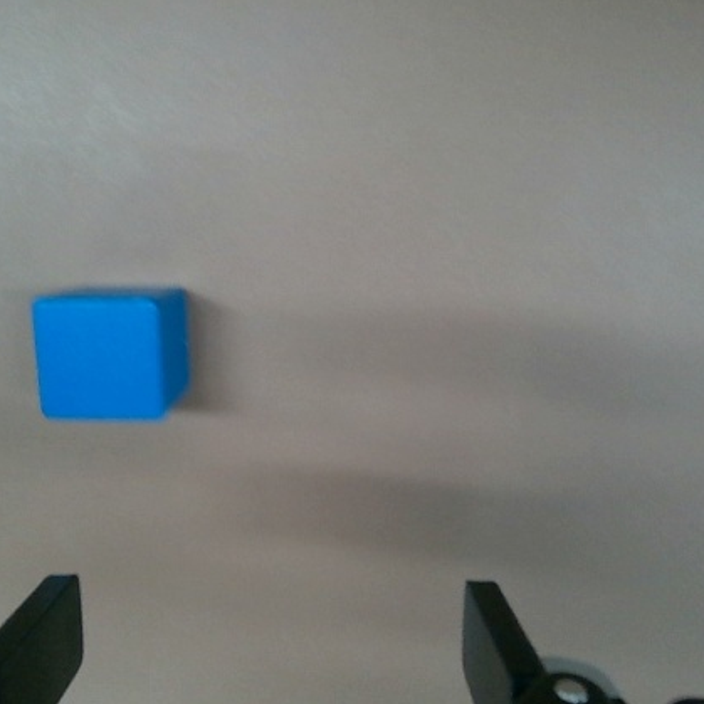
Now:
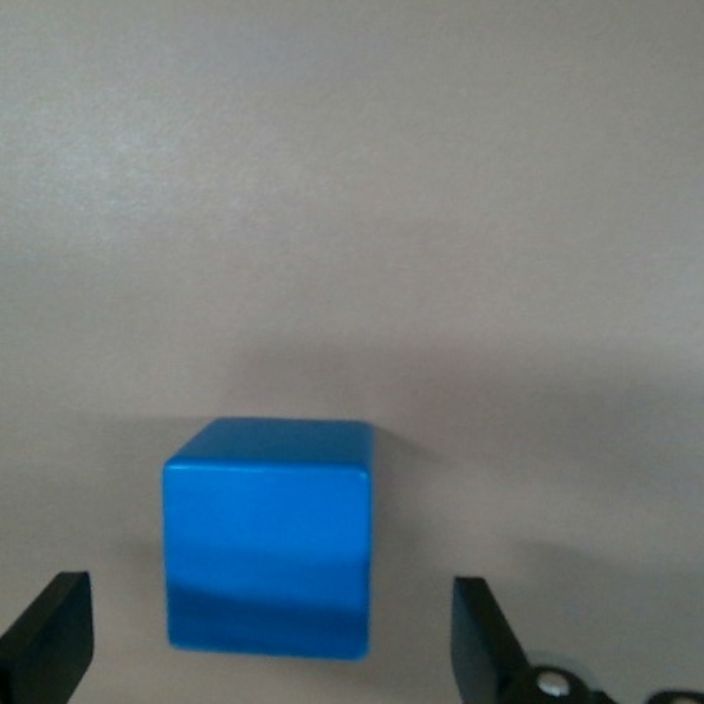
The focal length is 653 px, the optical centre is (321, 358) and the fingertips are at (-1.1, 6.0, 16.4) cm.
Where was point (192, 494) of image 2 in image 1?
[54, 325]
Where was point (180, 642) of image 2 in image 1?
[52, 415]
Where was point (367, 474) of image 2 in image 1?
[160, 307]
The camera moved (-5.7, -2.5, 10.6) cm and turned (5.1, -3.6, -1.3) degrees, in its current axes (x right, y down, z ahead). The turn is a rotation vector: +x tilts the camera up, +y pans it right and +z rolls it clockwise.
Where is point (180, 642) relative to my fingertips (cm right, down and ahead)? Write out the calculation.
In image 1: (52, 415)
Lens distortion: small
Corrected for the turn = (52, 415) rotated by (-5.1, 3.6, 1.3) degrees = (94, 467)
Parallax in y = 467 - 642 = -175 px
Pixels from centre = 467 - 358 = 109 px
Depth = (focal length × move down - pixels from centre × move ahead) / parallax = (653 × (-2.5) - 109 × 10.6) / (-175) = (-1632.5 - 1155.4) / (-175) = -2787.9 / (-175) = 15.9 cm
Right of the camera = (x - centre x) × depth / focal length = (180 - 321) × 15.9 / 653 = -3.4 cm
Down from the camera = (y - centre y) × depth / focal length = (642 - 358) × 15.9 / 653 = 6.9 cm
Offset = (right, down, depth) - fingertips = (-3.4, 6.9, 15.9) - (-1.1, 6.0, 16.4) = (-2.3, 0.9, -0.5) cm
Would closing now pinch that exact spot? maybe
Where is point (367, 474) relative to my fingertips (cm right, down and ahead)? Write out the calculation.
In image 1: (160, 307)
Lens distortion: small
Corrected for the turn = (160, 307) rotated by (-5.1, 3.6, 1.3) degrees = (204, 362)
Parallax in x = 204 - 367 = -163 px
Pixels from centre = 204 - 321 = -117 px
Depth = (focal length × move right - pixels from centre × move ahead) / parallax = (653 × (-5.7) - (-117) × 10.6) / (-163) = (-3722.1 - (-1240.2)) / (-163) = -2481.9 / (-163) = 15.2 cm
Right of the camera = (x - centre x) × depth / focal length = (367 - 321) × 15.2 / 653 = 1.1 cm
Down from the camera = (y - centre y) × depth / focal length = (474 - 358) × 15.2 / 653 = 2.7 cm
Offset = (right, down, depth) - fingertips = (1.1, 2.7, 15.2) - (-1.1, 6.0, 16.4) = (2.2, -3.3, -1.2) cm
Would closing now pinch that exact spot? no
